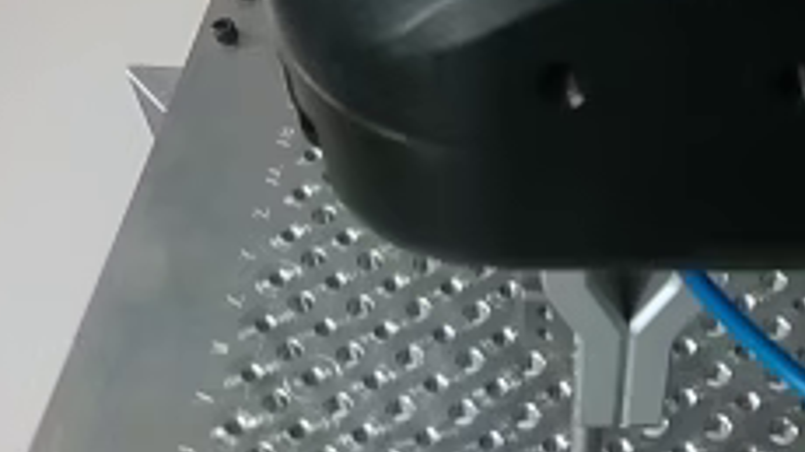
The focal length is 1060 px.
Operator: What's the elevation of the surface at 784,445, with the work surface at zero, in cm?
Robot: ~0.0 centimetres
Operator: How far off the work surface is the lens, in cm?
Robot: ~28.8 centimetres
